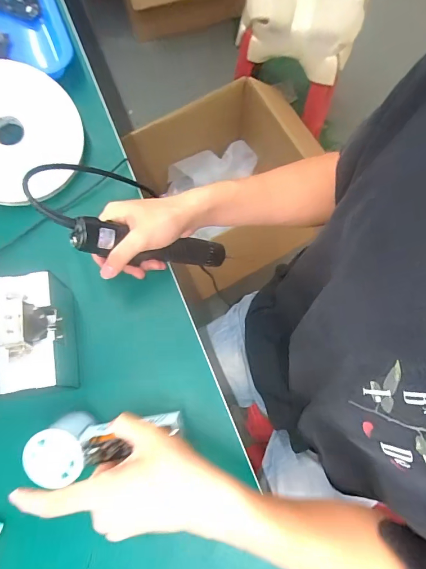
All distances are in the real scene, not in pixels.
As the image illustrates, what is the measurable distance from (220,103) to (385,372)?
1.011m

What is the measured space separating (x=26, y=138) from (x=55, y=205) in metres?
0.092

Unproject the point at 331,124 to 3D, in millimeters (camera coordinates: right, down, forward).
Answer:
(437, -585, 1416)

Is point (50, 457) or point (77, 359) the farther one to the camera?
point (77, 359)

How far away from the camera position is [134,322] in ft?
1.488

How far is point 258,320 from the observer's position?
0.576 m

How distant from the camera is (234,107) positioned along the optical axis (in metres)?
1.130

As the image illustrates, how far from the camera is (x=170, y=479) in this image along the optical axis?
299 mm

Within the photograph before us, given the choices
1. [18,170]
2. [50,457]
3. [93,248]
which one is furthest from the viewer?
[18,170]

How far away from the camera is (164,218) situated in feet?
1.310

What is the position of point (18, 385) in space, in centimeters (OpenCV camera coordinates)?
(-19.1, 10.0, 34.9)

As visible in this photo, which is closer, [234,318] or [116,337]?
[116,337]

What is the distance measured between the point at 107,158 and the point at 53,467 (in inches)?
15.87

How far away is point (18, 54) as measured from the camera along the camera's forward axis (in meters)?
0.581

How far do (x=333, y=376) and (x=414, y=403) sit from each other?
0.111m

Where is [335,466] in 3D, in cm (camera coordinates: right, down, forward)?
(14.2, 21.2, 41.2)

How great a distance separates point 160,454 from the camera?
1.000 feet

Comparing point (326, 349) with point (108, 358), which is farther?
point (108, 358)

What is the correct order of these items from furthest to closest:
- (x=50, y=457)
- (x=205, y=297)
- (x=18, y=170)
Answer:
(x=205, y=297) > (x=18, y=170) > (x=50, y=457)

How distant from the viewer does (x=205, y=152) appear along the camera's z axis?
1230mm

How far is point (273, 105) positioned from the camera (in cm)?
117.4

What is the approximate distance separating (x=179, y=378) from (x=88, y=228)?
206mm

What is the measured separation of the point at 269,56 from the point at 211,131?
249 millimetres
